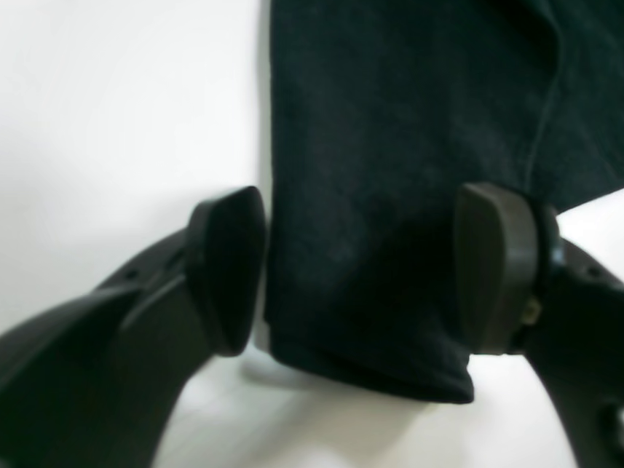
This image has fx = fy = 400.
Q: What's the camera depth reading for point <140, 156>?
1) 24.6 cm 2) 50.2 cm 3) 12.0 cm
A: 3)
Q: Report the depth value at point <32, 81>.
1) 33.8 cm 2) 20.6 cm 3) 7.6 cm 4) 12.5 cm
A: 4)
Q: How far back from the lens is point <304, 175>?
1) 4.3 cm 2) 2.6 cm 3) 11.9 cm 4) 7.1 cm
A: 3)
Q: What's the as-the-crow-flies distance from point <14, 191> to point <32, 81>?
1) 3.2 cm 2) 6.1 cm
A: 1)
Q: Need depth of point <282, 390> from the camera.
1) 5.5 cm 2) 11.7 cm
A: 2)
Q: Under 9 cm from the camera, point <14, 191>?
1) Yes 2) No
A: 2)
